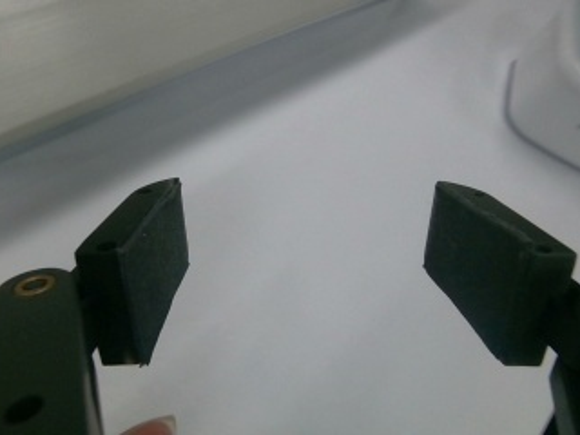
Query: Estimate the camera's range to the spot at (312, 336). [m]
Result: 0.198 m
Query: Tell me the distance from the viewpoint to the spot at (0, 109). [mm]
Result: 183 mm
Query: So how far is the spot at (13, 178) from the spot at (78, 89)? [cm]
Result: 5.6 cm
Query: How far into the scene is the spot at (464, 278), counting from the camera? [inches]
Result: 3.8 in
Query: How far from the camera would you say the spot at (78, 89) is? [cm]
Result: 20.0 cm
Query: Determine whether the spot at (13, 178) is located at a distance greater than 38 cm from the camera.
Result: no
